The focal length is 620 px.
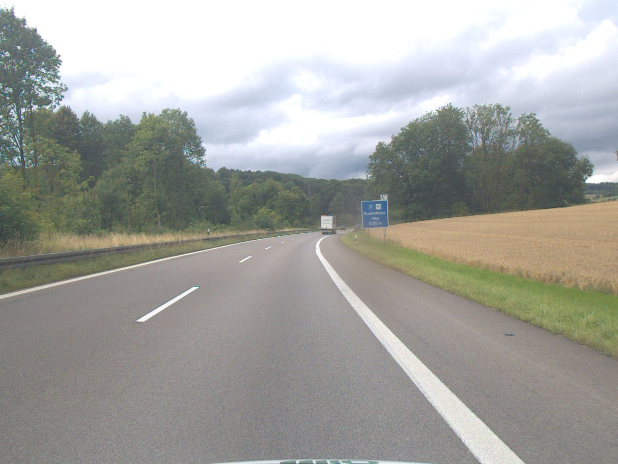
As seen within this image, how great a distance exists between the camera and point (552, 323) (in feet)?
32.8

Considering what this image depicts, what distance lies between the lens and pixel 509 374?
680 cm

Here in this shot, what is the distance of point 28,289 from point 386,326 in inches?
386

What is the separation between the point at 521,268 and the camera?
29003 millimetres

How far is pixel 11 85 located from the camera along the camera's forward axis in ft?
160

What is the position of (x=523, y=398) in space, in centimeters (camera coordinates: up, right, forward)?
(-147, 199, 583)

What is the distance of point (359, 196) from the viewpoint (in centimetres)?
7164

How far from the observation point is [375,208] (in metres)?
71.7

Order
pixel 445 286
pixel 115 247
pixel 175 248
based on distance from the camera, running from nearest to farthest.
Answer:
pixel 445 286
pixel 115 247
pixel 175 248

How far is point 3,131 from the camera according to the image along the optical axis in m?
48.8

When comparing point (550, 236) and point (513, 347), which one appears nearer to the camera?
point (513, 347)

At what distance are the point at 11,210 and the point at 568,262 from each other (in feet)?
75.8

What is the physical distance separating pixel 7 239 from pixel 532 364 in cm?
1805

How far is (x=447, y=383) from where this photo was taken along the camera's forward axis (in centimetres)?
640

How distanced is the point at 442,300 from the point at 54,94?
52.7m

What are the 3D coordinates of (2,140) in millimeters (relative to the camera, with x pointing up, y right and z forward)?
(7423, -26251, 52817)

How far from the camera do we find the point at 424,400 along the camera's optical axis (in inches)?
226

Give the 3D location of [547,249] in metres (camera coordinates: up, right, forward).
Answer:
(-0.93, 13.70, 36.20)

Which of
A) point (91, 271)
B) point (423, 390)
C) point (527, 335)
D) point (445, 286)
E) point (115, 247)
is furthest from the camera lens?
point (115, 247)

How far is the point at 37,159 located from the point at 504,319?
173 feet

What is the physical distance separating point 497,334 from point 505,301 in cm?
378

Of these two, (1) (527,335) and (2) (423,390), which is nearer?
(2) (423,390)

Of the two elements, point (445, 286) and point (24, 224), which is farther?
point (24, 224)
